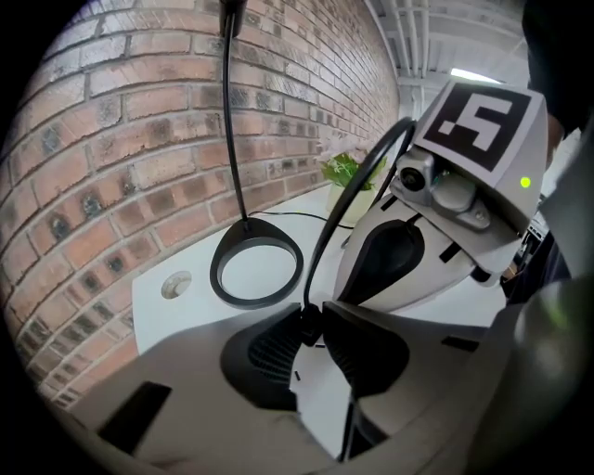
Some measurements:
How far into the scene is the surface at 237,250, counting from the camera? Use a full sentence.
The z-distance from the camera to the surface at 237,250 is 0.227 meters.
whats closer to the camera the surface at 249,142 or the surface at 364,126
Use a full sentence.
Measured from the camera, the closer of the surface at 249,142 and the surface at 364,126 is the surface at 249,142.
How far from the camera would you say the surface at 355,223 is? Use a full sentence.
The surface at 355,223 appears at a camera distance of 0.324 meters.
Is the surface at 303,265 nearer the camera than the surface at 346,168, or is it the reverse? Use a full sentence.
Between the surface at 303,265 and the surface at 346,168, the one that comes first in depth is the surface at 303,265.
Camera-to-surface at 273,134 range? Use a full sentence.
From where the picture was taken, the surface at 273,134 is about 0.318 meters away.
